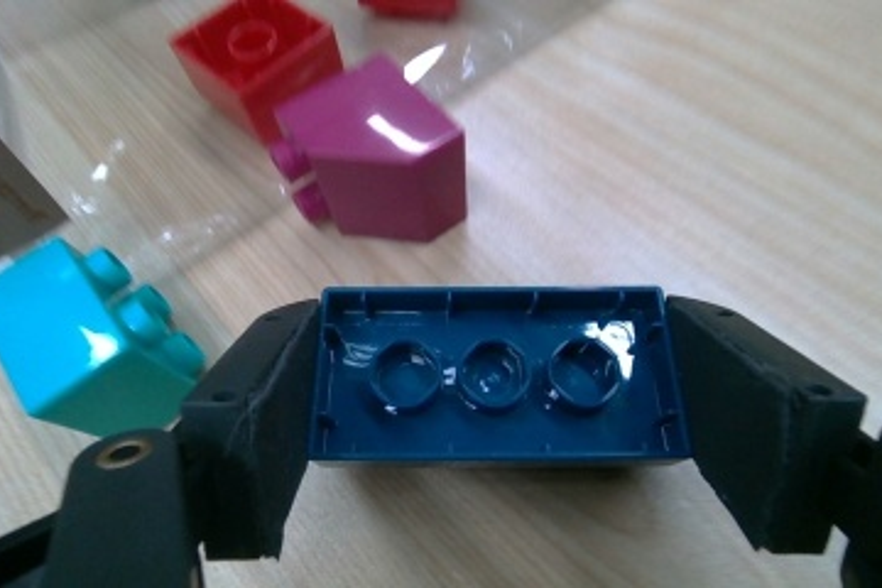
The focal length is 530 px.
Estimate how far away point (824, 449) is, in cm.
6.4
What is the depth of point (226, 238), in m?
0.138
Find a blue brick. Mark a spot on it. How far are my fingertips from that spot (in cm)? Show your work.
Where the fingertips would meet: at (487, 335), depth ≈ 11.2 cm
Blue brick: at (96, 361), depth ≈ 9.1 cm
Forward = object depth − fingertip depth = 9.1 − 11.2 = -2.1 cm
Right of the fingertips ≈ -6.9 cm
Down from the fingertips ≈ 0.3 cm
Straight-line distance = √(forward² + right² + down²) = √((-2.1)² + (-6.9)² + 0.3²) = 7.2 cm
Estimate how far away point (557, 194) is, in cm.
13.8
